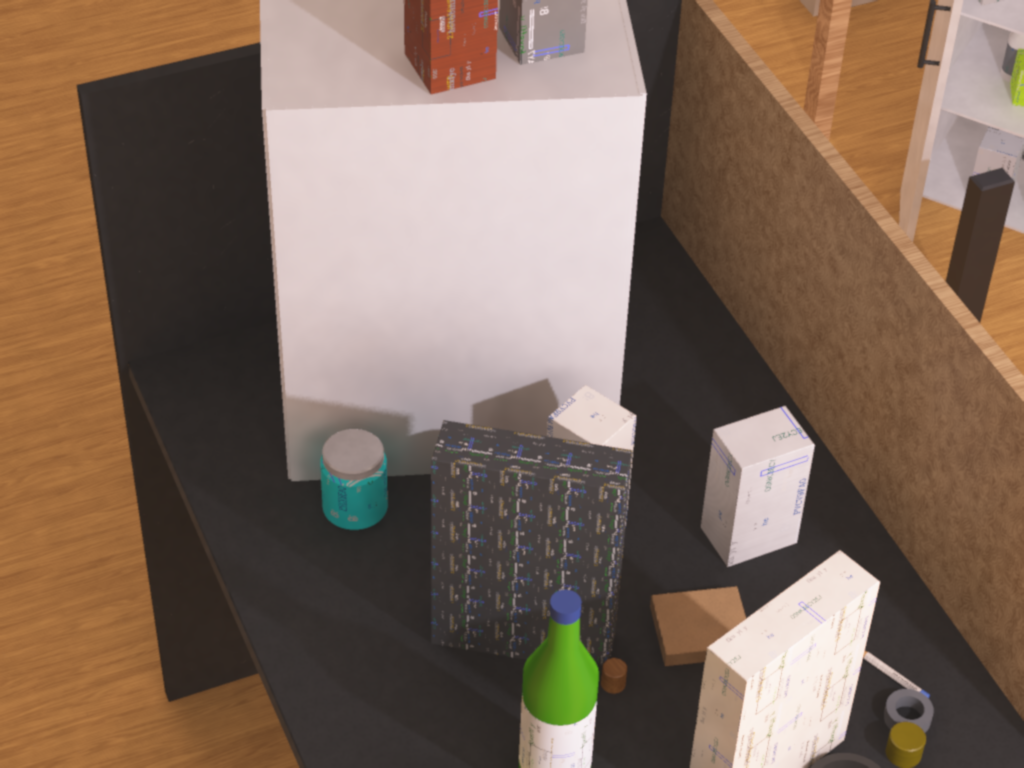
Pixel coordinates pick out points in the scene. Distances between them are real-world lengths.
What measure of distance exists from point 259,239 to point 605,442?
0.563m

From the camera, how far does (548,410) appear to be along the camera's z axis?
258.0cm

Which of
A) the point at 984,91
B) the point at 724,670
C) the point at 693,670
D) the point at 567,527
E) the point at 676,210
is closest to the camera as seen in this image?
the point at 724,670

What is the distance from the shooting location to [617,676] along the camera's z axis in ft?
7.866

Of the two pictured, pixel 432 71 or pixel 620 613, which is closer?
pixel 432 71

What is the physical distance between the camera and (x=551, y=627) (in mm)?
2140

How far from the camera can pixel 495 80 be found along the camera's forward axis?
227.0 centimetres

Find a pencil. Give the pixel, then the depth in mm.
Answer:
[892,673], 2437 mm

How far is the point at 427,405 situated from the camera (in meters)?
2.555

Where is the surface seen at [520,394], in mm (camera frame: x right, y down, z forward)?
(10, 12, 2557)

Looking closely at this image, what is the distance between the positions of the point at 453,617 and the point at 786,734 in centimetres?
39.8

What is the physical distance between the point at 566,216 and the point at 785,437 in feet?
1.180

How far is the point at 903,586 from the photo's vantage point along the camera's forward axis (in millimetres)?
2536

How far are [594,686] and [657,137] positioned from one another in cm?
93.3

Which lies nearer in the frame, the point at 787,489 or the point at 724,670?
the point at 724,670

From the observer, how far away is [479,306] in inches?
96.44

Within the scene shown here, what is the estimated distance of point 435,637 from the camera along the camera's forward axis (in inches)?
96.50

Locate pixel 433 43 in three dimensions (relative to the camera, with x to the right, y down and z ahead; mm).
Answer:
(-79, -342, 2204)
